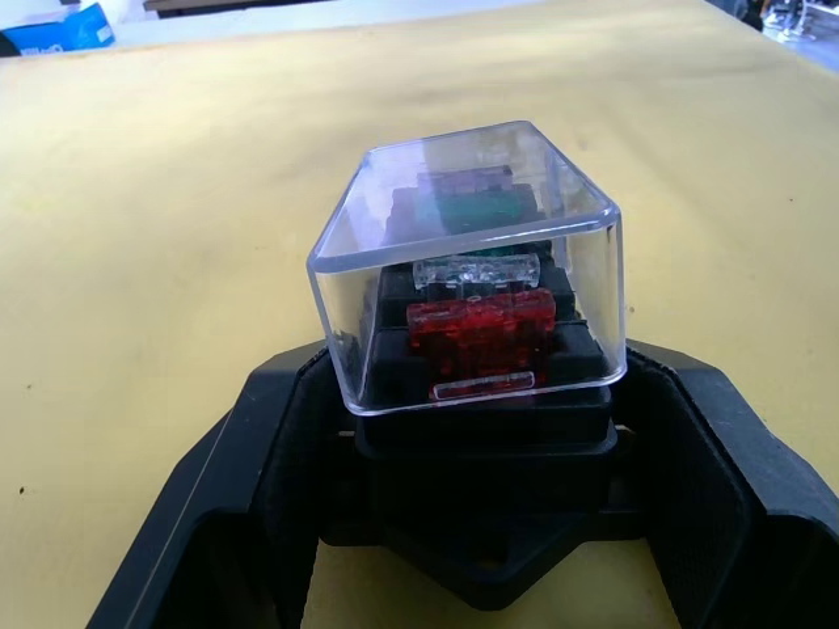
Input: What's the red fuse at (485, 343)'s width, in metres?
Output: 0.013 metres
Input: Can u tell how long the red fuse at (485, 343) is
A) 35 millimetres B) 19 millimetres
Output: B) 19 millimetres
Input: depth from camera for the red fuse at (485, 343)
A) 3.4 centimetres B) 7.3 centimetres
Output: B) 7.3 centimetres
